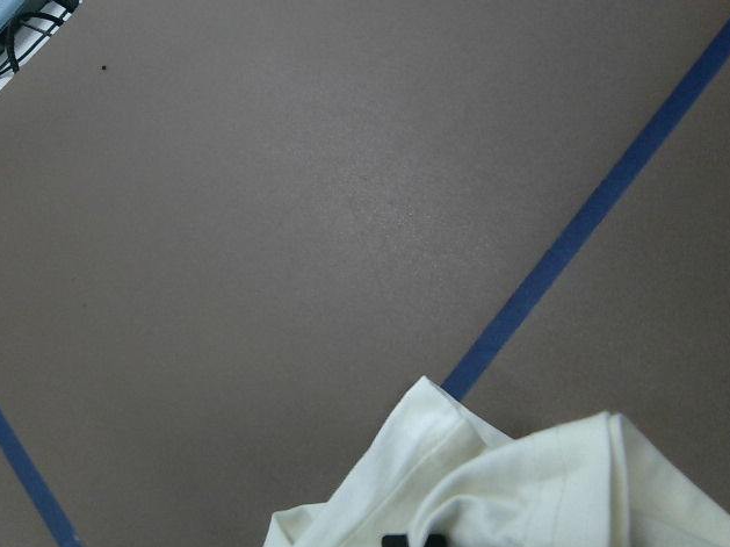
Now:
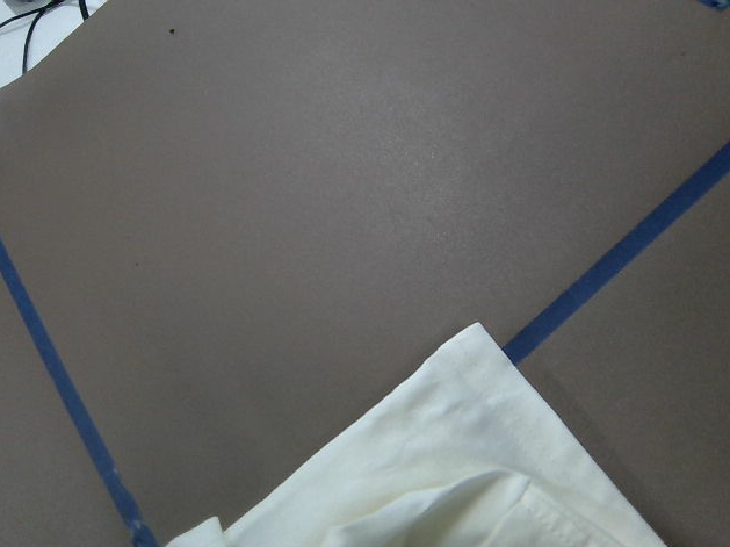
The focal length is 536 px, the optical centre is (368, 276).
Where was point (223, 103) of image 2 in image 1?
[163, 127]
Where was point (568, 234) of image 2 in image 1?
[539, 190]
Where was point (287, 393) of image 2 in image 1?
[263, 412]
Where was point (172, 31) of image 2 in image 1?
[104, 68]
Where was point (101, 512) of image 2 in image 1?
out of view
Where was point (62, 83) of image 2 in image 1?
out of view
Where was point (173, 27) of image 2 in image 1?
[105, 63]
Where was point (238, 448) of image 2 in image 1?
[216, 484]
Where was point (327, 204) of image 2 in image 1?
[283, 207]
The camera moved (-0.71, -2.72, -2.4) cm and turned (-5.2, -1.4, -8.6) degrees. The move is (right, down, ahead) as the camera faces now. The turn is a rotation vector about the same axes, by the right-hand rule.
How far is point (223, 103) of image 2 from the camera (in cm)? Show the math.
Match in image 1: (163, 127)
Lens distortion: small
Corrected for the turn = (163, 127) rotated by (5.2, 1.4, 8.6) degrees = (200, 46)
Disparity in y = 46 - 103 = -57 px
Pixels from centre = 46 - 276 = -230 px
Depth = (focal length · move down - pixels from centre · move ahead) / disparity = (536 · (-2.72) - (-230) · (-2.4)) / (-57) = (-1457.92 - 552) / (-57) = -2009.92 / (-57) = 35.3 cm
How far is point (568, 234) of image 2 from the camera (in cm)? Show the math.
Match in image 1: (539, 190)
Lens distortion: small
Corrected for the turn = (539, 190) rotated by (5.2, 1.4, 8.6) degrees = (571, 167)
Disparity in y = 167 - 234 = -67 px
Pixels from centre = 167 - 276 = -109 px
Depth = (focal length · move down - pixels from centre · move ahead) / disparity = (536 · (-2.72) - (-109) · (-2.4)) / (-67) = (-1457.92 - 261.6) / (-67) = -1719.52 / (-67) = 25.7 cm
